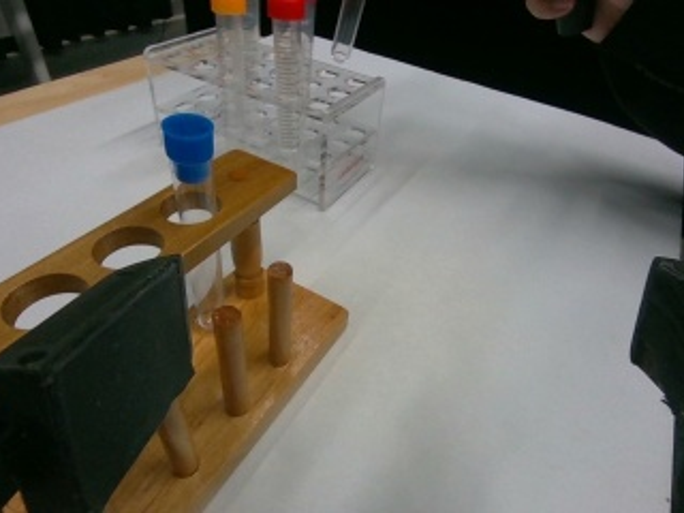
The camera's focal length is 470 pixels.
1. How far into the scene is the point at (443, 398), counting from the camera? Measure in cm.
Close to 22.2 cm.
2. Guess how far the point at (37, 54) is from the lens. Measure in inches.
It's about 62.3 in away.
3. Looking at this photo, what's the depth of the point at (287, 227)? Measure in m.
Close to 0.314 m.
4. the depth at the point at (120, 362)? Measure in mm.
About 68 mm from the camera.
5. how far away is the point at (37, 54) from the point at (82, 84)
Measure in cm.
It comes to 139.6 cm.
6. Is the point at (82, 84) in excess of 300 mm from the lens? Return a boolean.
True
